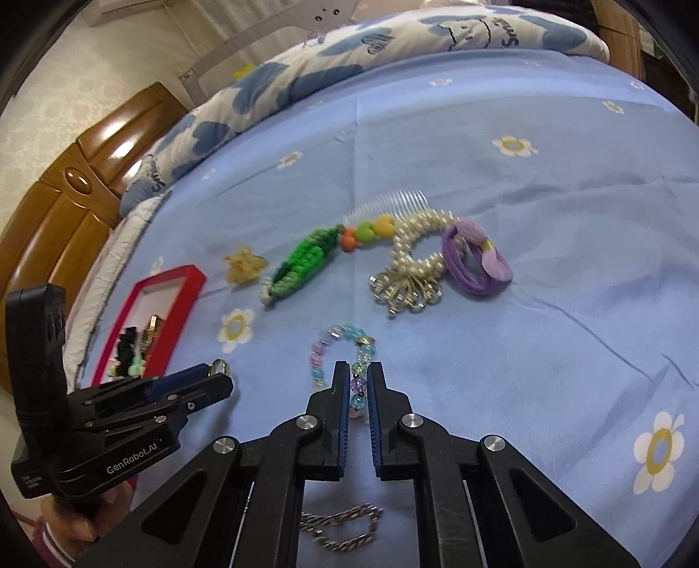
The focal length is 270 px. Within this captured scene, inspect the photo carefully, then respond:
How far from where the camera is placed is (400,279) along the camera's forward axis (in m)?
0.182

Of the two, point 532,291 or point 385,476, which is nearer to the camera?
point 385,476

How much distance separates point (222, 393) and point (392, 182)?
23.9cm

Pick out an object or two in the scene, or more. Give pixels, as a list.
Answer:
- pastel beaded bracelet [331,358]
- silver chain [341,528]

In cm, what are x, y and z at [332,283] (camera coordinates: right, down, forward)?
(-1.7, -1.3, 20.8)

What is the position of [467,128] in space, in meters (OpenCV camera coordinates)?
(0.137, -0.209, 0.260)

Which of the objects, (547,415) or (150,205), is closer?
(547,415)

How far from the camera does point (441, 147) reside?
0.254 meters

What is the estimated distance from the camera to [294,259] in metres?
0.230

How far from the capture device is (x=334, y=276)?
0.211m

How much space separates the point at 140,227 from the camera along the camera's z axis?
60.0cm

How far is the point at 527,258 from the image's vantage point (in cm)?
15.2

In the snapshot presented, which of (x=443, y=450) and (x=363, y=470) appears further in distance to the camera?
(x=363, y=470)

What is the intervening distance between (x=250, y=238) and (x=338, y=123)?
0.278 metres

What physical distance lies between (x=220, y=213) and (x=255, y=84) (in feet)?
1.893

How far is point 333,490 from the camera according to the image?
120 mm

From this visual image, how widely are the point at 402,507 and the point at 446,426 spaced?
0.049m

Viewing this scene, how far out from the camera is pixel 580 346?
109 millimetres
